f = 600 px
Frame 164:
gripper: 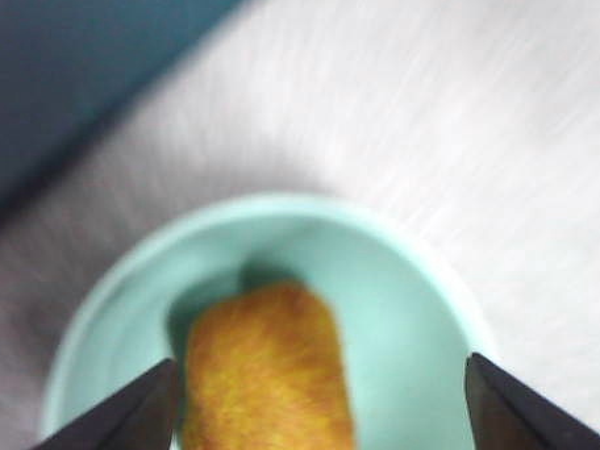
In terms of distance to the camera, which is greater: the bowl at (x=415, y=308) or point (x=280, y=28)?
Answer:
point (x=280, y=28)
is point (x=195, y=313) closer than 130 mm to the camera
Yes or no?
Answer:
no
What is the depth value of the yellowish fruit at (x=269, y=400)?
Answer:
about 162 mm
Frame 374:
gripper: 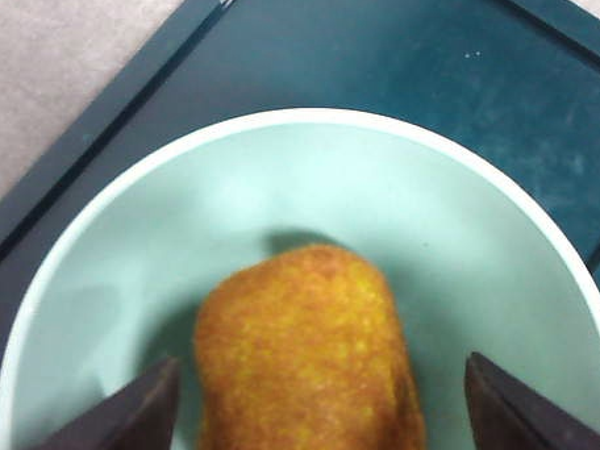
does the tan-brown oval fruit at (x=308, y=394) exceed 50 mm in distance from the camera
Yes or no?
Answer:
yes
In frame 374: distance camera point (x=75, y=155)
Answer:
about 191 mm
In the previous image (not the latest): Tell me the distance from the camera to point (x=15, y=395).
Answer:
about 193 mm
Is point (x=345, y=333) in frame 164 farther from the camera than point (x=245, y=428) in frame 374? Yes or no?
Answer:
yes
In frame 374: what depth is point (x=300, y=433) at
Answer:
about 125 mm
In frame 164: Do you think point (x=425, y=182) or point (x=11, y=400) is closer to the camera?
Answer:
point (x=11, y=400)
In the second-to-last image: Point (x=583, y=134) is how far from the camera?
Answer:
about 243 mm
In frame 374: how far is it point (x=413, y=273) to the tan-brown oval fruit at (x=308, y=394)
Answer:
about 52 mm
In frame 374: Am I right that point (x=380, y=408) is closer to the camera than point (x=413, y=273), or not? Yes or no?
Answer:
yes
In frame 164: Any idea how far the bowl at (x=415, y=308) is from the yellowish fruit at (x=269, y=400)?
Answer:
about 55 mm
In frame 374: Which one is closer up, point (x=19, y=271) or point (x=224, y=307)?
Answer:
point (x=224, y=307)
